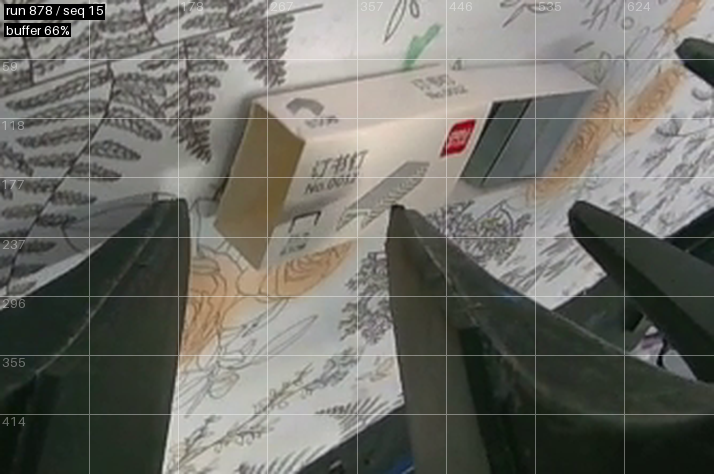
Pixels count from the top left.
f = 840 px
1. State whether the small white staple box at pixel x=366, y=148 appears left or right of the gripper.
Right
